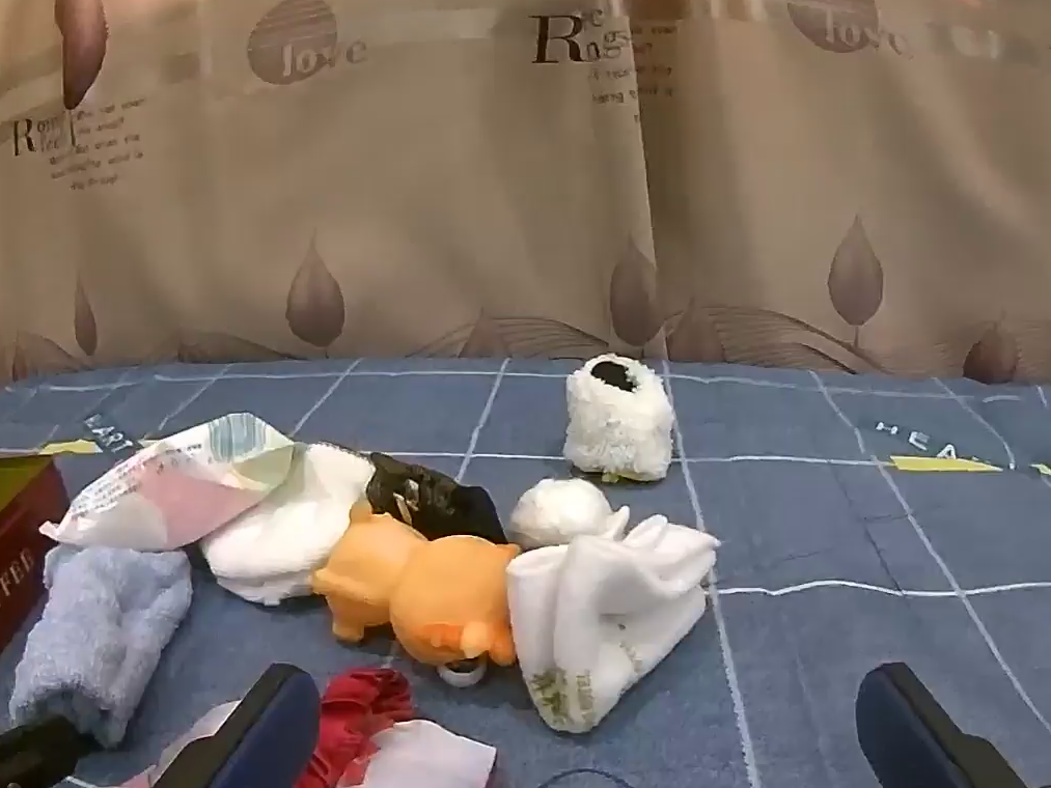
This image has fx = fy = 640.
How broad is the white plush near <618, 437>?
(A) 5.7cm
(B) 2.8cm

A

Estimate how far from the lens the white plush near <618, 437> is.
(A) 21.1cm
(B) 33.2cm
(C) 52.1cm

B

Could you work out the distance between the white cloth near <601, 610> and the white plush near <618, 437>?
(A) 63.6cm
(B) 31.8cm
(C) 15.9cm

C

If I'm looking through this camera, how far away is the white cloth near <601, 610>?
(A) 18.6cm
(B) 5.6cm
(C) 10.2cm
(D) 3.1cm

A

